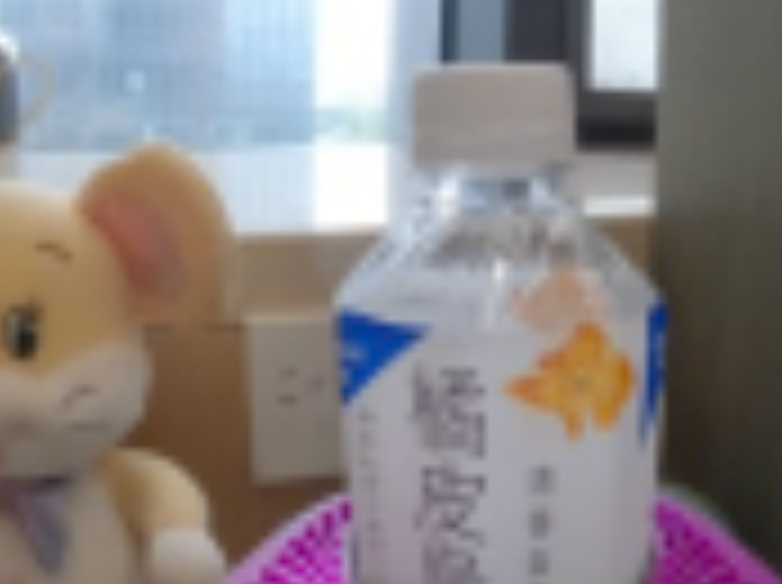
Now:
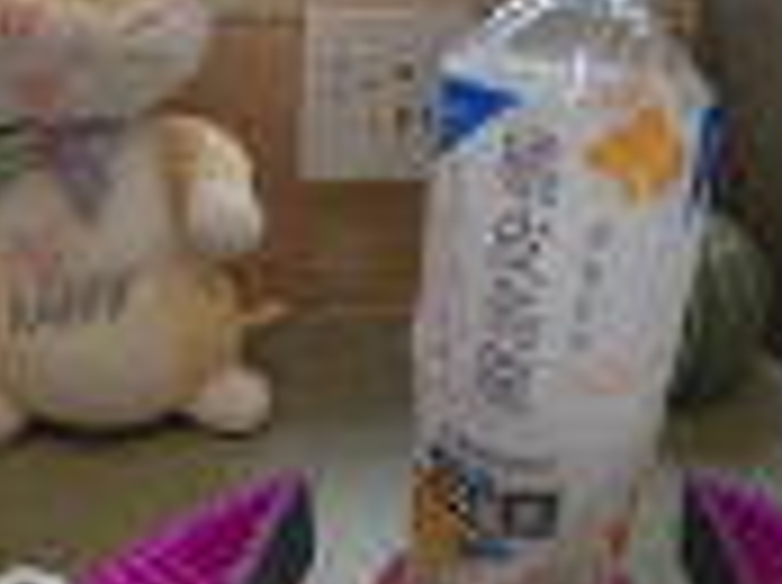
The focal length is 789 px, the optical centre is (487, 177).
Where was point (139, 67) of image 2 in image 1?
[82, 435]
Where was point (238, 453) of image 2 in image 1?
out of view
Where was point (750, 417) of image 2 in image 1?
out of view
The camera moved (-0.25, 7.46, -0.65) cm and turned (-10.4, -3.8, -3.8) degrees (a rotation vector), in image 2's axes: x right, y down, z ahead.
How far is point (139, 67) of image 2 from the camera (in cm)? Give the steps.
In image 1: (82, 435)
Lens distortion: too large to triangulate
Depth by eye ≈ 26.2 cm
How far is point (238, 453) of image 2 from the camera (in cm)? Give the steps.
In image 1: out of view, so can't triangulate
Depth by eye ≈ 29.8 cm
